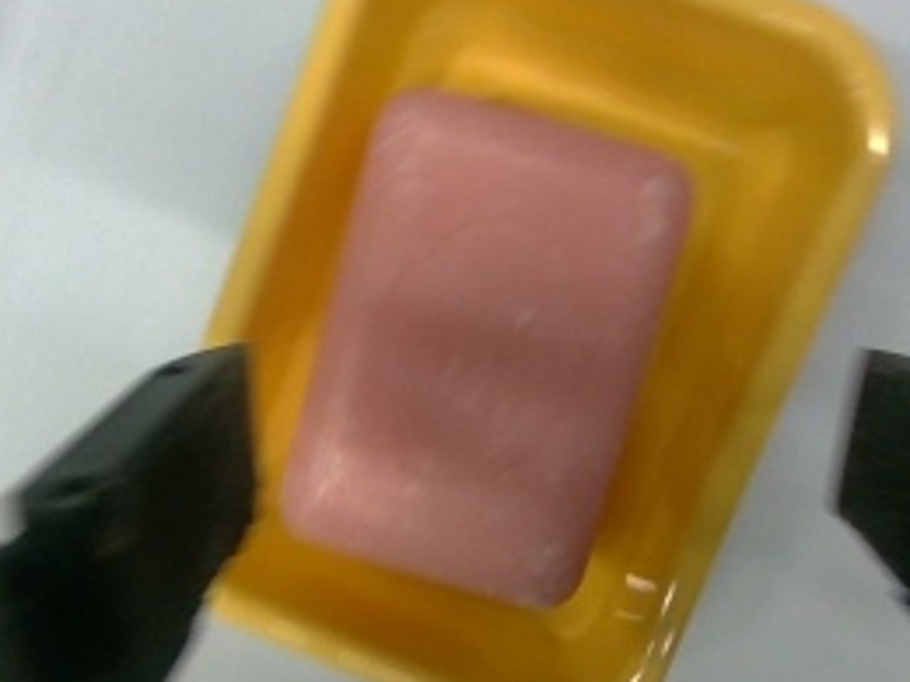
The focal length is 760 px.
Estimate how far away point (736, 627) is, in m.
0.162
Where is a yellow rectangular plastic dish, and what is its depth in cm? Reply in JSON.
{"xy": [764, 162], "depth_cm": 13.7}
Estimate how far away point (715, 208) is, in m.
0.143
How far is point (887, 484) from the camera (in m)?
0.086
